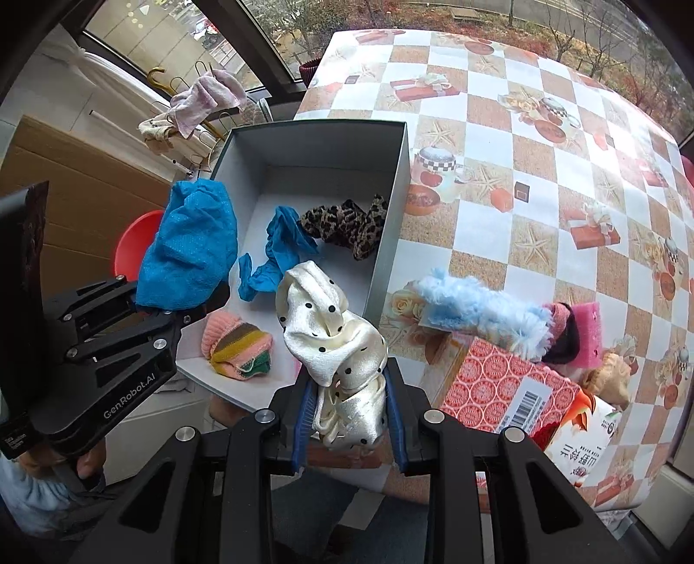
To fit around the cream polka-dot satin cloth at (x=334, y=329), the fingers should spread 34 mm.
The blue stocking has a depth from the camera of 283 mm.
Of the cream polka-dot satin cloth at (x=334, y=329) and the red patterned carton, the one in front from the camera's view is the cream polka-dot satin cloth.
The camera is separated from the leopard-print cloth at (x=347, y=226) by 245 mm.
